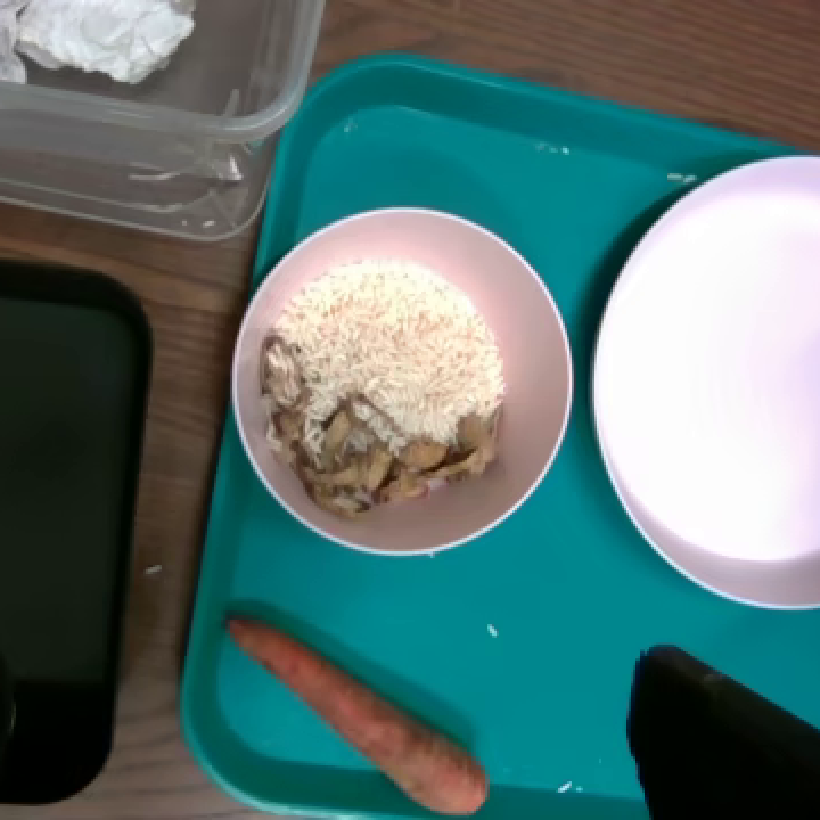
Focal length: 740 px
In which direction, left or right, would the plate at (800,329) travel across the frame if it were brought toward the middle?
left
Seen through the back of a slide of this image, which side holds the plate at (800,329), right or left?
left
